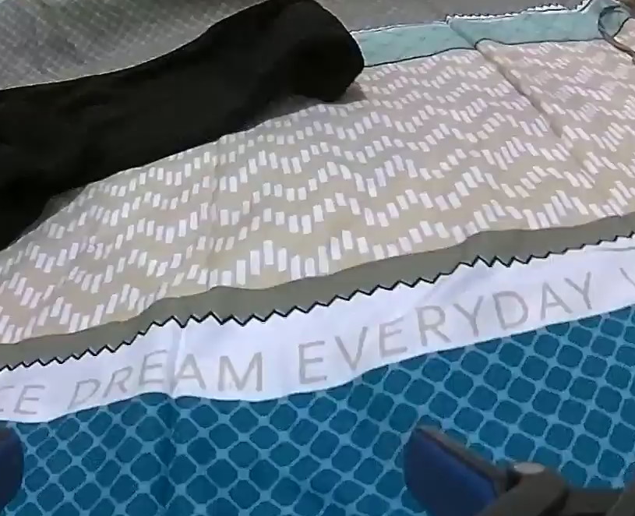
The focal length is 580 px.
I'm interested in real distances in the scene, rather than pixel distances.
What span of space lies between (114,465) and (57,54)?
58.9 centimetres

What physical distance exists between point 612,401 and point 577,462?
0.03 metres

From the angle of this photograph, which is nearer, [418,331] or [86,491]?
[86,491]

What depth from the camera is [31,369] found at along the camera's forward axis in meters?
0.26

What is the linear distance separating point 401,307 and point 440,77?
0.27 meters

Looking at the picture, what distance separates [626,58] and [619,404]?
1.232 ft

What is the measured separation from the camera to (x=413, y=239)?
28.7 centimetres

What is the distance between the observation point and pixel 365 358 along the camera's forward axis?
0.24m

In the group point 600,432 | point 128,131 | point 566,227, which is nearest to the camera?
point 600,432

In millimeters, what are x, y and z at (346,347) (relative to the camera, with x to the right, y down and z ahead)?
(12, 37, 244)

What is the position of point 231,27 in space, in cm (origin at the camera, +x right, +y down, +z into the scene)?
(-7.2, -21.2, 50.3)

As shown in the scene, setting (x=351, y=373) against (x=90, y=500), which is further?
(x=351, y=373)

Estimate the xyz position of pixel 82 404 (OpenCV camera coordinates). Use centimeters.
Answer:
(-10.0, 6.3, 23.0)

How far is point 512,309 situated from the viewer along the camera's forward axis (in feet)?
0.79

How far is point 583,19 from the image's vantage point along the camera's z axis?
0.53 meters

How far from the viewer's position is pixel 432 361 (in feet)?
0.75

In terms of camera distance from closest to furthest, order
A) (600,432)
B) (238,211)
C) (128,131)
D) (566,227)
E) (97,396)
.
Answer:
(600,432) < (97,396) < (566,227) < (238,211) < (128,131)

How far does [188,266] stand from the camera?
0.984 ft

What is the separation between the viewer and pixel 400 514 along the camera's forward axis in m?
0.18

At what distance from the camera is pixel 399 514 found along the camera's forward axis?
181mm

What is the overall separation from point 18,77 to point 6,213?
1.202 feet

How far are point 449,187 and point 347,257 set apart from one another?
0.259 ft

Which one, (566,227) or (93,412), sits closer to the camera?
(93,412)
